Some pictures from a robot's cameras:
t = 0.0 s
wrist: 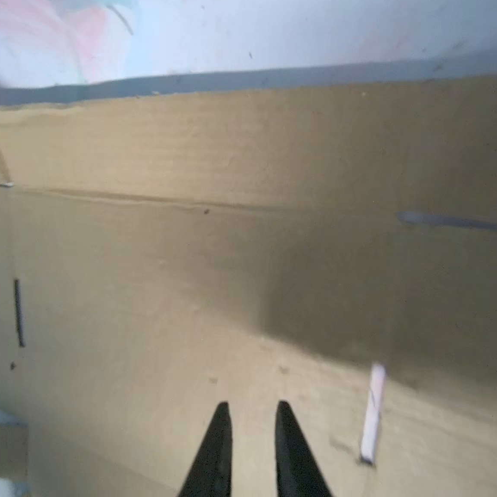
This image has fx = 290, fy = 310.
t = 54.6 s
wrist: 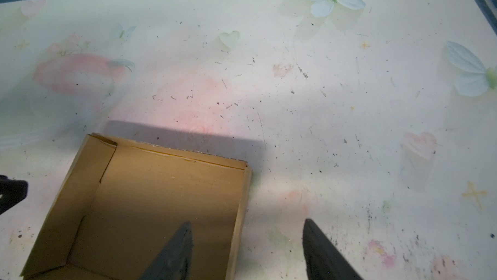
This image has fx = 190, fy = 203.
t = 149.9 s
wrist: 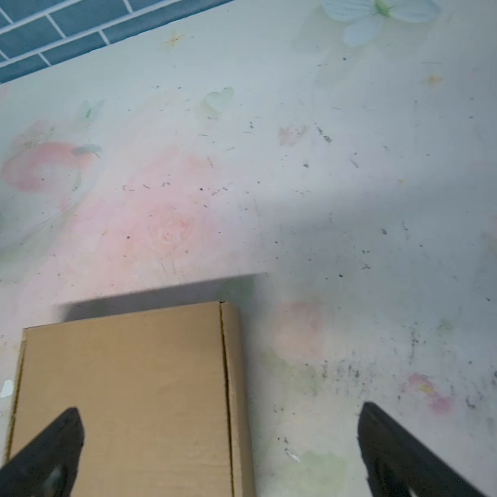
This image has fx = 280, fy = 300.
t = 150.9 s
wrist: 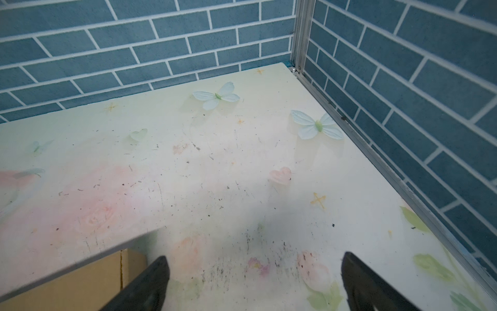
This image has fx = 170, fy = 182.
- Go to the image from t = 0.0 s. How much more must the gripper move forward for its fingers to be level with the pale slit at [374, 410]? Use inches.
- 0.5 inches
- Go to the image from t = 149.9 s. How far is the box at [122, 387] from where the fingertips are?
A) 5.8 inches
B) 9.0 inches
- A
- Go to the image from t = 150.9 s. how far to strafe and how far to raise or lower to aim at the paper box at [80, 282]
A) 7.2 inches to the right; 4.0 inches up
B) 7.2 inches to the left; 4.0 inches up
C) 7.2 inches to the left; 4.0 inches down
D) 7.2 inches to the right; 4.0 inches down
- C
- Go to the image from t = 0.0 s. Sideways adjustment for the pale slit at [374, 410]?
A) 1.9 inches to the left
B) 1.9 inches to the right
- B
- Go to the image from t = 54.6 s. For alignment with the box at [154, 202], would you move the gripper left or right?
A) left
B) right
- A
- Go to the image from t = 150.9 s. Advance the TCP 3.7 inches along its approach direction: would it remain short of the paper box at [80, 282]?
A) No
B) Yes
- A
